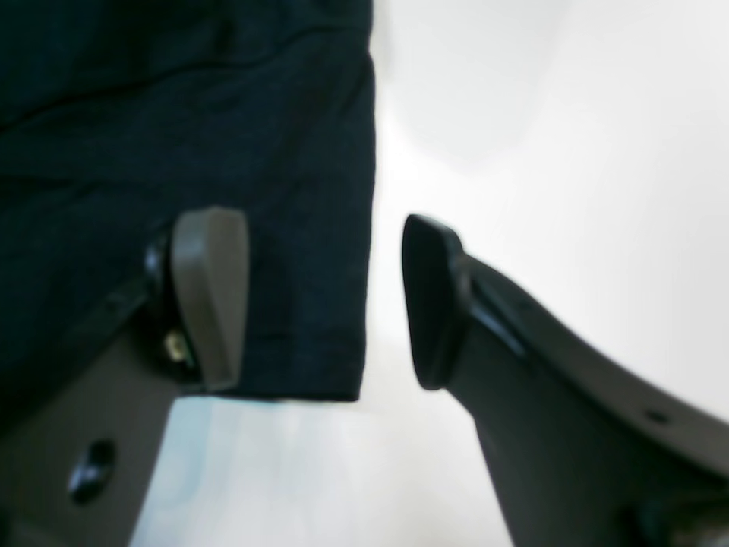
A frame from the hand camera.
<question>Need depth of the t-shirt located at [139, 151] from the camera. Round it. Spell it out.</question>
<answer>Sixteen centimetres</answer>
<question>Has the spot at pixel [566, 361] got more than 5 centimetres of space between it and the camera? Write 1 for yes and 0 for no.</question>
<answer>1</answer>
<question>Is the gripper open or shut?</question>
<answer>Open</answer>
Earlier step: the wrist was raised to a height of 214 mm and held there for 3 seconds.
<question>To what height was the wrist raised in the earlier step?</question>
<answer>The wrist was raised to 214 mm.</answer>
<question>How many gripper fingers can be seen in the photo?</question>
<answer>Two</answer>
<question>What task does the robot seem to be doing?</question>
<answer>Handling or folding dark fabric</answer>
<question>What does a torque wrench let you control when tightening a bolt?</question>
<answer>How much turning force is applied</answer>
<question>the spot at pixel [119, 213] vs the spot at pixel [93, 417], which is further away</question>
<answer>The spot at pixel [119, 213]</answer>
